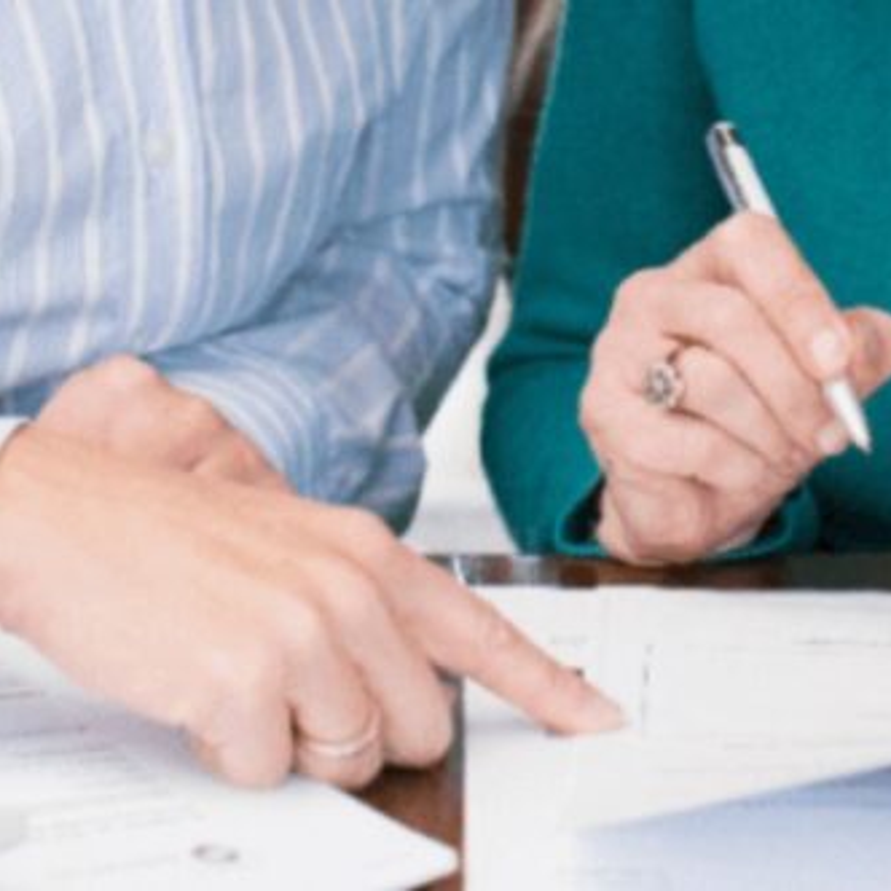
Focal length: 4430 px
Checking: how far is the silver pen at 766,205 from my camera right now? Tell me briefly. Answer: Roughly 1.50 metres from the viewpoint.
